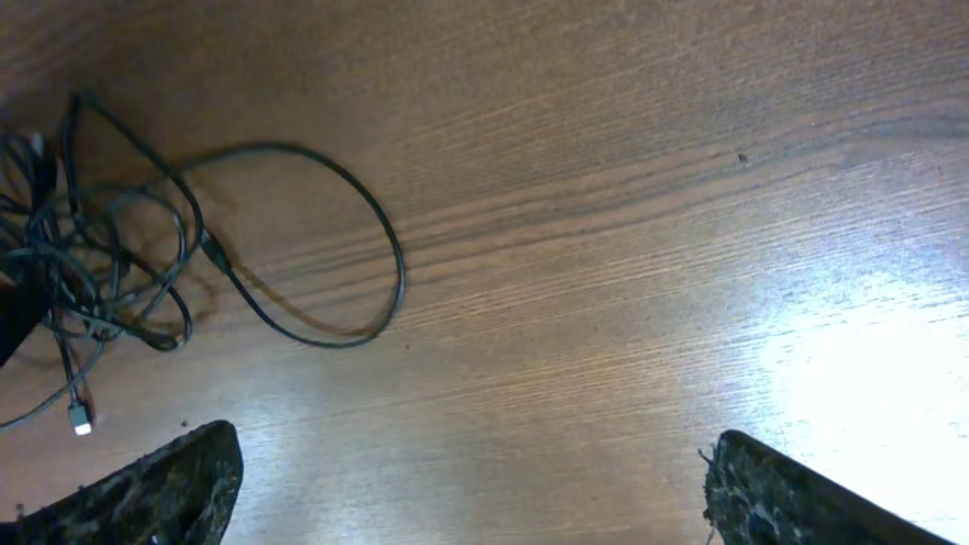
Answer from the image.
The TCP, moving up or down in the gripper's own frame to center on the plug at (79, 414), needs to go 0.160 meters down.
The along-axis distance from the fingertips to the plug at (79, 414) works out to 0.193 meters.
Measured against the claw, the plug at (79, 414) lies left.
